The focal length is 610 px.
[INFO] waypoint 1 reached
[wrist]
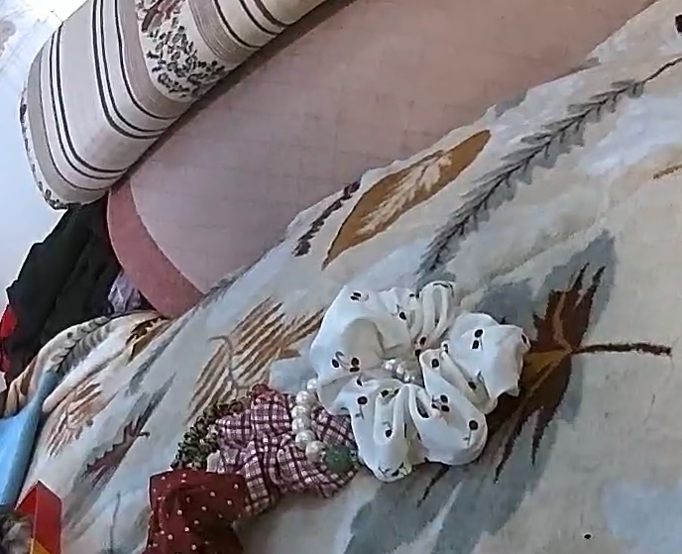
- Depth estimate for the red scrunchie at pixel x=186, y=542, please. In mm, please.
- It's about 235 millimeters away.
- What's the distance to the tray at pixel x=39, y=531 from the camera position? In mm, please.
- That's 419 millimeters.
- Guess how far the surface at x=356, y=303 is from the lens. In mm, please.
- It's about 240 millimeters away.
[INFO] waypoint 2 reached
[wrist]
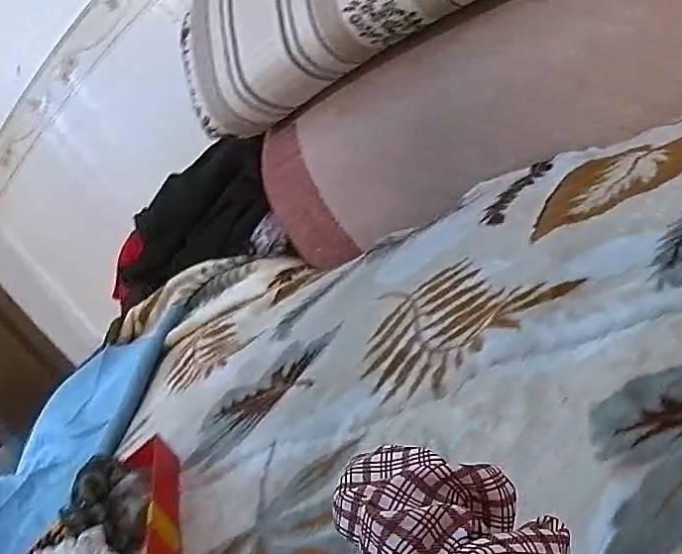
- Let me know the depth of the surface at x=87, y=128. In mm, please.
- Maybe 1135 millimeters.
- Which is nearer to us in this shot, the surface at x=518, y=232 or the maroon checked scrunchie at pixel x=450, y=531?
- Closer: the maroon checked scrunchie at pixel x=450, y=531
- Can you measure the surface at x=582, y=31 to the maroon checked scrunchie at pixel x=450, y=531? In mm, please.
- I'd say 550 millimeters.
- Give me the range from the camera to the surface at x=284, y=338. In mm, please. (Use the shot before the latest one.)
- Its depth is about 409 millimeters.
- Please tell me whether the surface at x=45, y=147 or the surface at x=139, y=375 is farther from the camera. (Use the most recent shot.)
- The surface at x=45, y=147 is further away.
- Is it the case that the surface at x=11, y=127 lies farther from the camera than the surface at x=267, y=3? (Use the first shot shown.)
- Yes.
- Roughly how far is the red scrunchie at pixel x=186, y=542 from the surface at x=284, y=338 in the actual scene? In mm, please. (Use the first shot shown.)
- I get 189 millimeters.
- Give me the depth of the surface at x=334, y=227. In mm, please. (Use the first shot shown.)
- 535 millimeters, roughly.
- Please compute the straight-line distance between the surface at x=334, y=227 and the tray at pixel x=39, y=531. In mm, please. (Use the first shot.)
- It comes to 353 millimeters.
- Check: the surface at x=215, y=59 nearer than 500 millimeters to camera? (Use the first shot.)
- No.
